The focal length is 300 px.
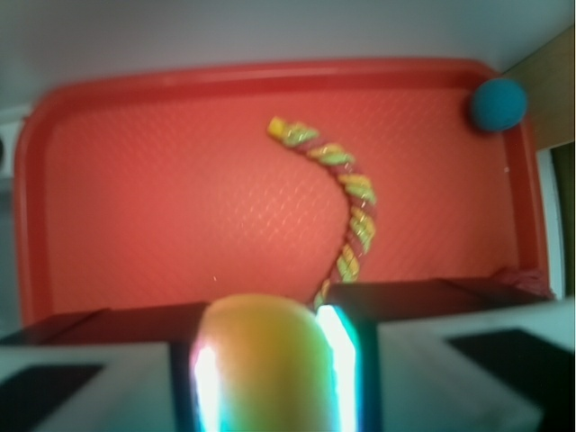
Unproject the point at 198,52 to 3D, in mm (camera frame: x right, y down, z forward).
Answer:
(-54, -120, 206)

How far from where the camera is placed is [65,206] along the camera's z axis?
0.725ft

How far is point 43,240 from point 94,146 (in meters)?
0.083

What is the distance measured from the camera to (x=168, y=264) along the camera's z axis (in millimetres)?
222

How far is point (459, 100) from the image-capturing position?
237mm

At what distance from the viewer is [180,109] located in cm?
22.7

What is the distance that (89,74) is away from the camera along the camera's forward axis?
0.214m

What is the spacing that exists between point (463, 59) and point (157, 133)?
0.249m

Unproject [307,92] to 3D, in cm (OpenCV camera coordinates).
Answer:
(2.7, -10.1, 23.1)

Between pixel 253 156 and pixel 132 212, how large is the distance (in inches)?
3.99

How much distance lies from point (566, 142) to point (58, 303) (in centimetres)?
40.9

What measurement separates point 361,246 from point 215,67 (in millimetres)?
174

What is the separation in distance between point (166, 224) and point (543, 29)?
1.027 ft

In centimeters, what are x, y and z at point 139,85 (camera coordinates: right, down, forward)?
(-10.1, -10.1, 21.7)

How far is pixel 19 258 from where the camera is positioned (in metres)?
0.207

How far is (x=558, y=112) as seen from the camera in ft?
0.660

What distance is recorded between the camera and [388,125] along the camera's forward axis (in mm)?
234

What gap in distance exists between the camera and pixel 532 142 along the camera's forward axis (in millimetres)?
226
